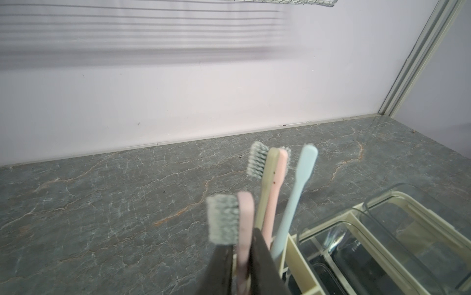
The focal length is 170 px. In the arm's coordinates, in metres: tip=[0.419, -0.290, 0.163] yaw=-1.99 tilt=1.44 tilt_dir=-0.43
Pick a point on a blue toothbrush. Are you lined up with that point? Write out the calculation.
Blue toothbrush: pixel (304, 173)
Spot straight below the gripper: (237, 239)
Error right in the image ≈ 0.044 m
Error up in the image ≈ 0.032 m
Image right, in the arm's axes = (cos(yaw), sin(yaw)) = (cos(-1.99), sin(-1.99)) = (-0.407, -0.913)
Image up, in the arm's axes = (-sin(yaw), cos(yaw)) = (0.913, -0.407)
Move = error right · image right + error up · image up = 0.044 · (-0.407, -0.913) + 0.032 · (0.913, -0.407) = (0.011, -0.053) m
Target = tip + move = (0.419, -0.290) + (0.011, -0.053) = (0.430, -0.343) m
Length of the move = √(0.011² + (-0.053)²) = 0.054 m
Lined up (within 0.02 m)? 0.054 ≥ 0.02, so no
